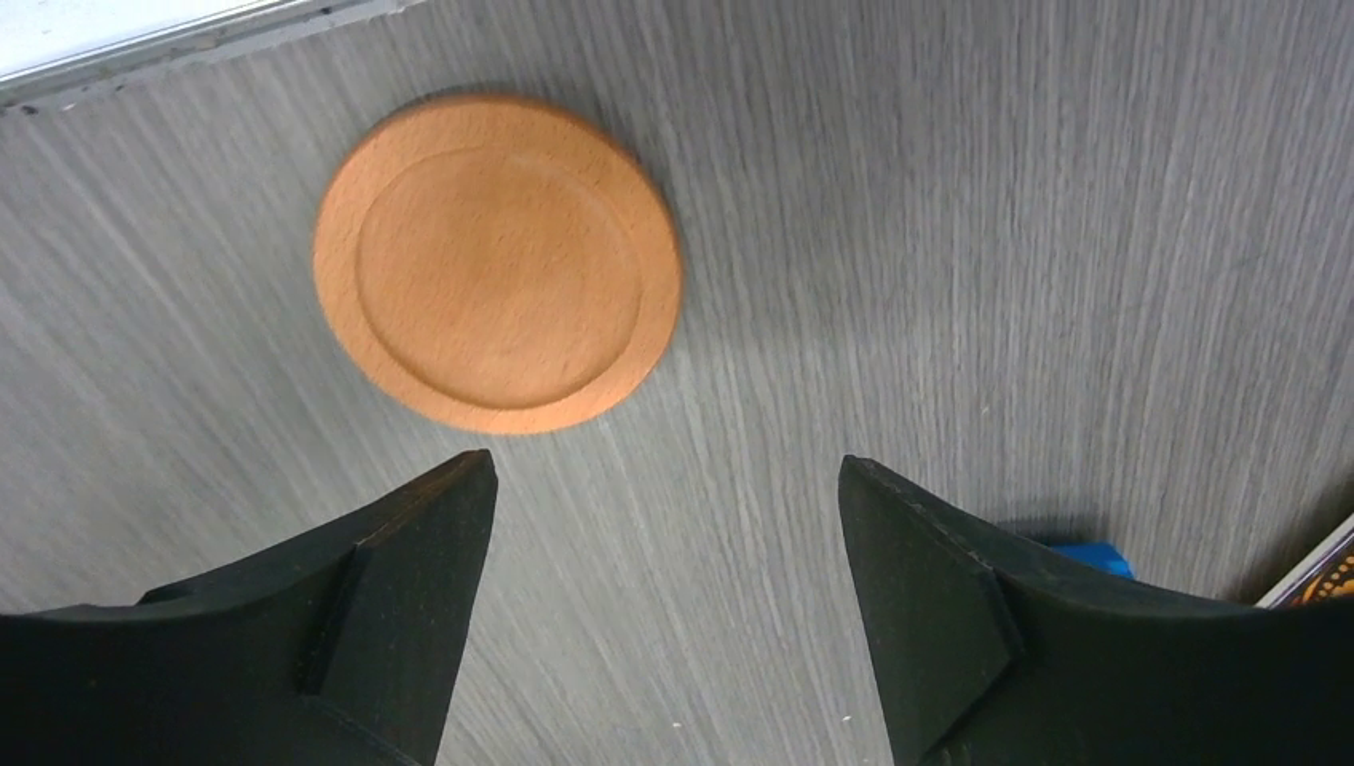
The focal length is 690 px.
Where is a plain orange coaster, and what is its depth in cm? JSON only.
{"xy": [500, 259], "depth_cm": 16.9}
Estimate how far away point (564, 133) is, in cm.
15.4
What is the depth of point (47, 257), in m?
0.17
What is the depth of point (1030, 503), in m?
0.24
